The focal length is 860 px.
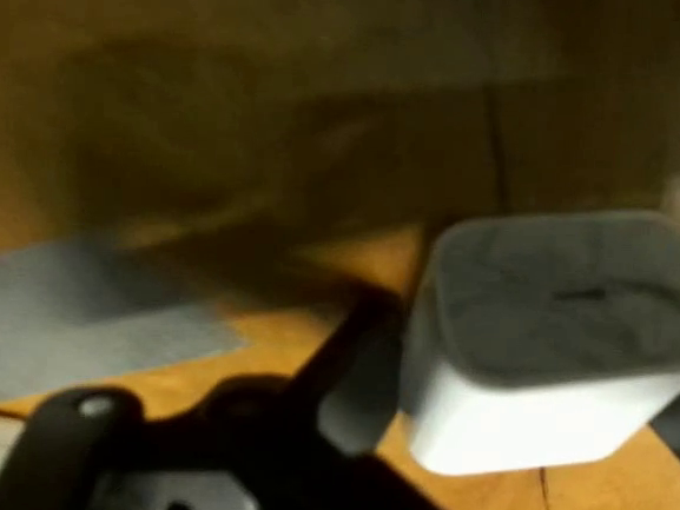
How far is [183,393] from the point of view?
0.174 meters

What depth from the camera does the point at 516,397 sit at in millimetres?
118

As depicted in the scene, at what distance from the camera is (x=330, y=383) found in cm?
12.1

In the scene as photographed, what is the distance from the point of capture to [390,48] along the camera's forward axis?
0.094m

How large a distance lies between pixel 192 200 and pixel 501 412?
53mm

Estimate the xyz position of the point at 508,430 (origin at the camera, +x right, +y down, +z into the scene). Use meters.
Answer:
(0.026, 0.027, 0.129)

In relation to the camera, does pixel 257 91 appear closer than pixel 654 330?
Yes

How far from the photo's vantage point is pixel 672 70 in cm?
10.1

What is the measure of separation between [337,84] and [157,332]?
2.66 inches

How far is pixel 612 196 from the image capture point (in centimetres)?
12.5

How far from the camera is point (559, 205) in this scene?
12.6cm

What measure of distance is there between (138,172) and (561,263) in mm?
60

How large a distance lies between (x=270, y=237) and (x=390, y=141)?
0.027 metres

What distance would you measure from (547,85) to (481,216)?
29 millimetres

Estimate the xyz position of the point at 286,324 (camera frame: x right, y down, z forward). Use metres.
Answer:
(-0.009, 0.012, 0.151)

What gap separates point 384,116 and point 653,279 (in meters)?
0.048

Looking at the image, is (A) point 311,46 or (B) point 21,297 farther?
(B) point 21,297

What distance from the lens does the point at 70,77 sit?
0.093 metres

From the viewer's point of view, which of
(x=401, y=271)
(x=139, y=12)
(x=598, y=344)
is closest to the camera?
(x=139, y=12)

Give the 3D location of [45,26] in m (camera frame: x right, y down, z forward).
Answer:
(-0.029, -0.022, 0.087)

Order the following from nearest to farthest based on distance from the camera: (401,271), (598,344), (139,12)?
(139,12), (598,344), (401,271)

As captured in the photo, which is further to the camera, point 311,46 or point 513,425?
point 513,425

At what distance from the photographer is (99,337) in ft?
0.486
